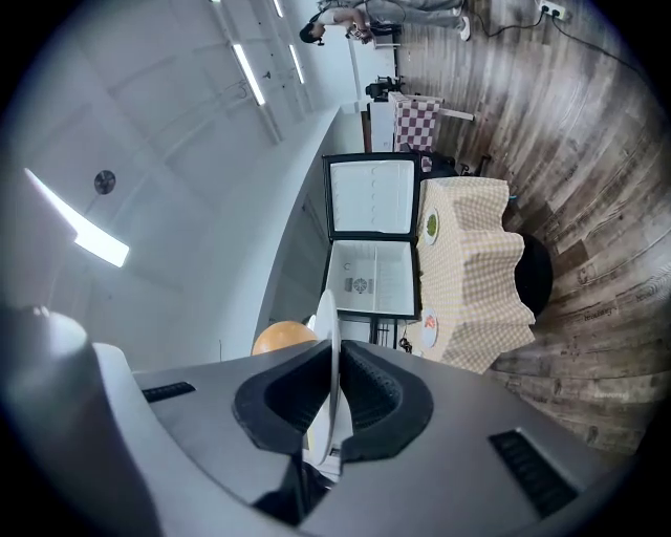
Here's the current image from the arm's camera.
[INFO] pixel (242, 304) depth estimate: 1.79 m.
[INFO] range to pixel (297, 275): 4.30 m.
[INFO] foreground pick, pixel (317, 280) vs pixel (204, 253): Pixel (204, 253).
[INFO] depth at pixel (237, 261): 2.13 m.
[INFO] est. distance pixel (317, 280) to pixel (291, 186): 3.29 m.
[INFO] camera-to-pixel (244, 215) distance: 2.58 m.
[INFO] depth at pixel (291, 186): 2.70 m.
